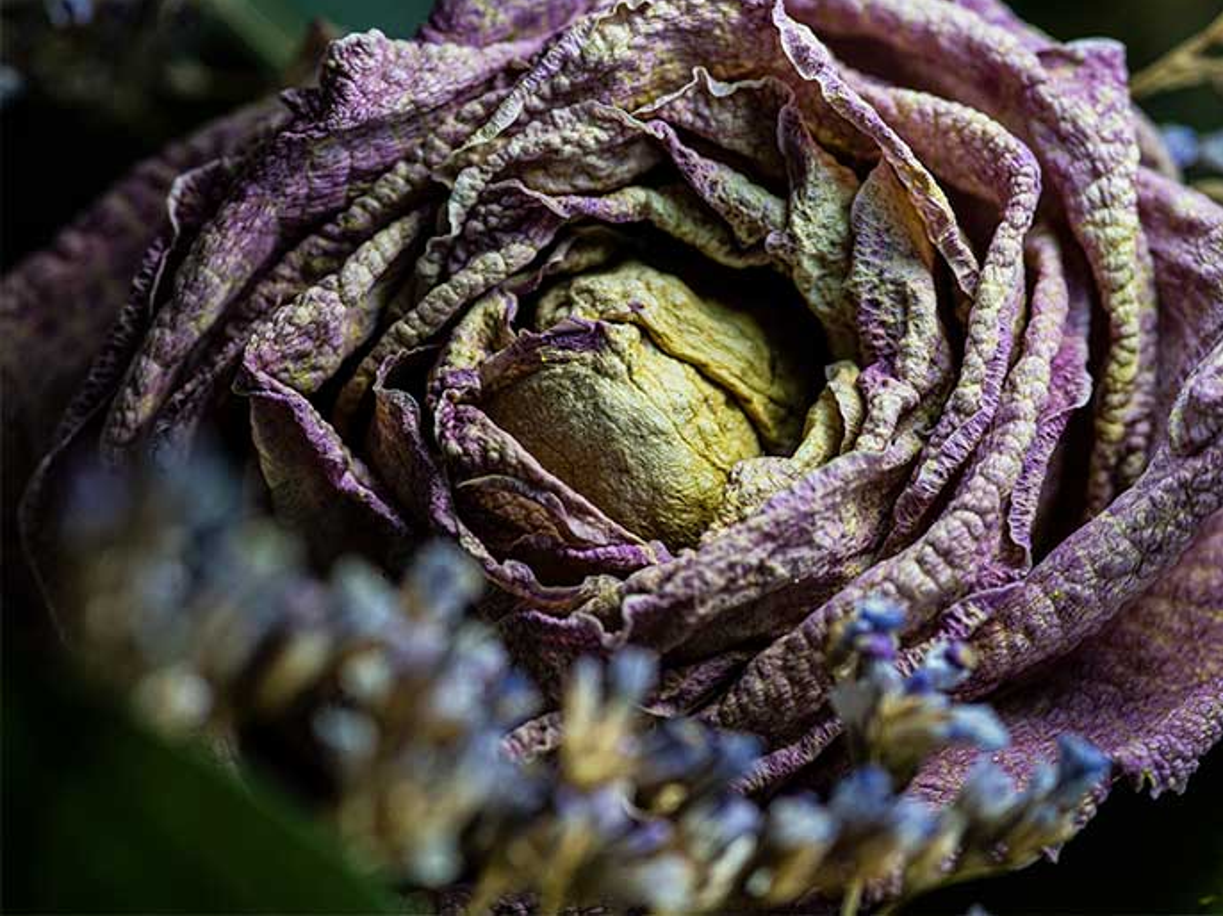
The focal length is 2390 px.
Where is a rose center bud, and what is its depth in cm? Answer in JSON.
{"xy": [653, 398], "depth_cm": 10.0}
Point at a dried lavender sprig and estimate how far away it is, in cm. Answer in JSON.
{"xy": [467, 697], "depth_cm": 7.6}
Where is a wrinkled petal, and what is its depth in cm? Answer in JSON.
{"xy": [1191, 629], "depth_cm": 10.1}
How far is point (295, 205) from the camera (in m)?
0.102
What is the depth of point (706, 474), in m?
0.100
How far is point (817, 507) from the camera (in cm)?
9.4
